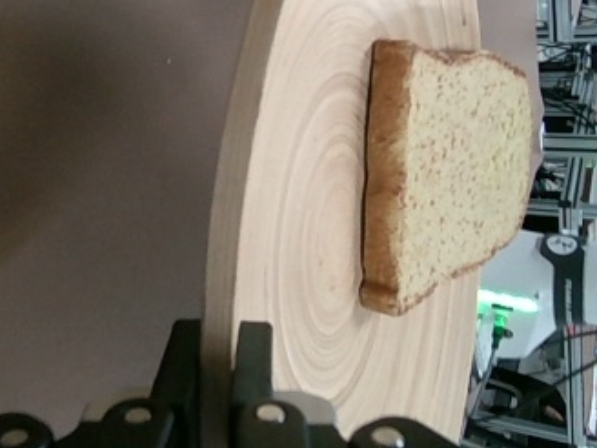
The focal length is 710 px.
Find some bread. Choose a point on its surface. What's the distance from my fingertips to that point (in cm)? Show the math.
Where the fingertips would meet: at (220, 389), depth ≈ 16.4 cm
Bread: at (450, 113), depth ≈ 30.1 cm
Ahead = object depth − fingertip depth = 30.1 − 16.4 = 13.7 cm
Right of the fingertips ≈ 9.0 cm
Down from the fingertips ≈ -6.6 cm
Straight-line distance = √(ahead² + right² + down²) = √(13.7² + 9.0² + (-6.6)²) = 17.7 cm
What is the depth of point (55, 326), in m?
0.302
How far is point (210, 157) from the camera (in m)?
0.403
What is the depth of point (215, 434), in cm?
14.0
